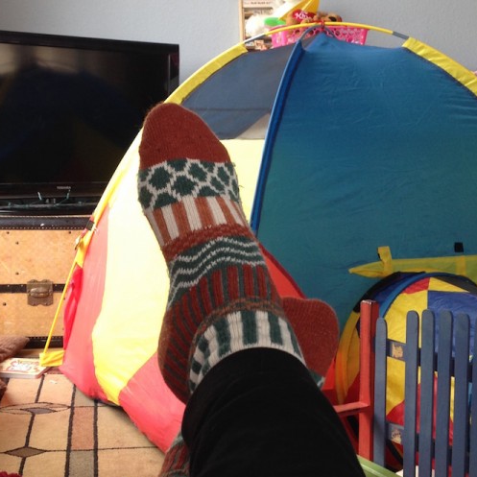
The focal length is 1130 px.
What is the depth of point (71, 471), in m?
1.53
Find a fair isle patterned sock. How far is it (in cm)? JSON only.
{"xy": [204, 250], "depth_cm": 118.3}
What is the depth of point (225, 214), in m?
1.24
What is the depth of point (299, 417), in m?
0.91
